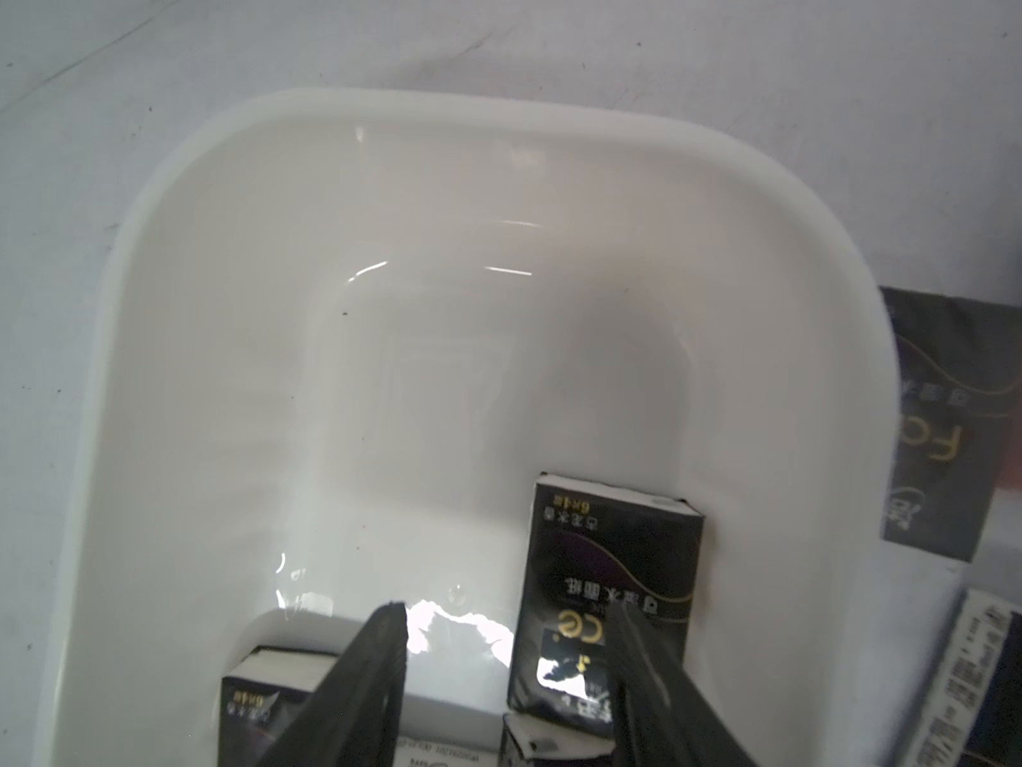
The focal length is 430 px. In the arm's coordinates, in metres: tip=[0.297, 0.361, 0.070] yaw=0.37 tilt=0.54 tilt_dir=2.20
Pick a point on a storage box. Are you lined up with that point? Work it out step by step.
Storage box: pixel (440, 112)
Spot straight below the gripper: (525, 580)
Offset right in the image ≈ -0.012 m
Offset up in the image ≈ 0.099 m
Image right, in the arm's axes = (cos(yaw), sin(yaw)) = (cos(0.37), sin(0.37)) = (0.932, 0.362)
Image up, in the arm's axes = (-sin(yaw), cos(yaw)) = (-0.362, 0.932)
Move = offset right × image right + offset up × image up = -0.012 × (0.932, 0.362) + 0.099 × (-0.362, 0.932) = (-0.047, 0.088) m
Goal = tip + move = (0.297, 0.361) + (-0.047, 0.088) = (0.250, 0.449) m
Length of the move = √((-0.047)² + 0.088²) = 0.100 m
Lined up (within 0.02 m)? 0.100 ≥ 0.02, so no
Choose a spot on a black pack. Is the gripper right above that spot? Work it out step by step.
Black pack: pixel (612, 571)
Spot straight below the gripper: (525, 580)
Offset right in the image ≈ 0.024 m
Offset up in the image ≈ 0.004 m
Image right, in the arm's axes = (cos(yaw), sin(yaw)) = (cos(0.37), sin(0.37)) = (0.932, 0.362)
Image up, in the arm's axes = (-sin(yaw), cos(yaw)) = (-0.362, 0.932)
Move = offset right × image right + offset up × image up = 0.024 × (0.932, 0.362) + 0.004 × (-0.362, 0.932) = (0.021, 0.012) m
Goal = tip + move = (0.297, 0.361) + (0.021, 0.012) = (0.318, 0.373) m
Length of the move = √(0.021² + 0.012²) = 0.024 m
Lined up (within 0.02 m)? 0.024 ≥ 0.02, so no
